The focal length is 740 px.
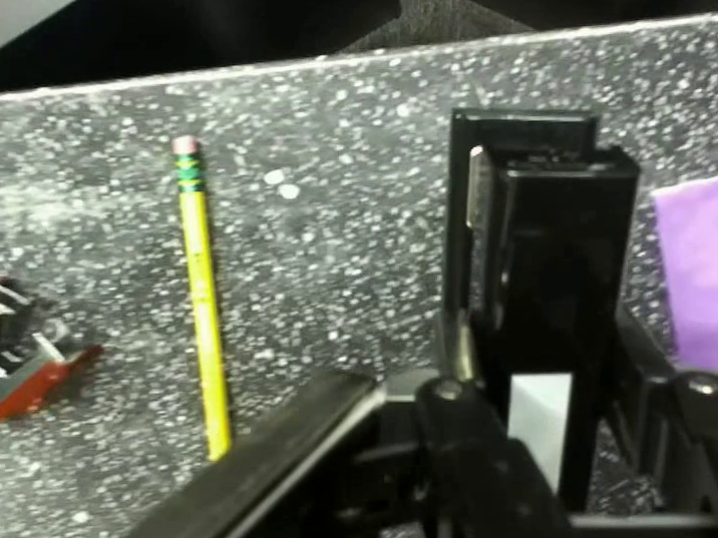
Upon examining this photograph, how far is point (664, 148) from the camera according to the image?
0.863ft

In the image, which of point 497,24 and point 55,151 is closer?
point 55,151

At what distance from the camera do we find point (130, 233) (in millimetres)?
280

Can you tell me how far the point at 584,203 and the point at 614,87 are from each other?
145mm

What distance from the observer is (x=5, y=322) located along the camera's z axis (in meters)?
0.27

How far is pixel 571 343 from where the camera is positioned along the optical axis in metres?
0.14

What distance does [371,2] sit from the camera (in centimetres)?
74.1

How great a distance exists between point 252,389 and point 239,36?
269 millimetres

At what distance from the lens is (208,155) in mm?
272

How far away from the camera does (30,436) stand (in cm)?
29.8

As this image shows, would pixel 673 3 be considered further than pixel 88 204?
Yes

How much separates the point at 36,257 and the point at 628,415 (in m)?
0.23

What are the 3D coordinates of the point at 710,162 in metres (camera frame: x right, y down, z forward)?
(0.129, -0.039, 0.262)

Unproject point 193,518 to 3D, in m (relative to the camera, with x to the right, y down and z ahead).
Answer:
(-0.021, 0.032, 0.095)

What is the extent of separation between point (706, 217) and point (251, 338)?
0.577 ft

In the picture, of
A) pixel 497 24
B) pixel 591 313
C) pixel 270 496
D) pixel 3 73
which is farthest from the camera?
pixel 497 24

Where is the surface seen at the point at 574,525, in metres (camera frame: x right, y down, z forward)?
(0.028, 0.033, 0.092)

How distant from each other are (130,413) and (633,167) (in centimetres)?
22.4

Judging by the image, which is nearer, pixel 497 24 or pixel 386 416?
pixel 386 416

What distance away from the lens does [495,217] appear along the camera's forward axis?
0.456 ft

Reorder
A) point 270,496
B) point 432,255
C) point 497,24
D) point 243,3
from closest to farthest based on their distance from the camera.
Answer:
1. point 270,496
2. point 432,255
3. point 243,3
4. point 497,24

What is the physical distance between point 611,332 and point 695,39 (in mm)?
161

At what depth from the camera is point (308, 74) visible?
0.26 m
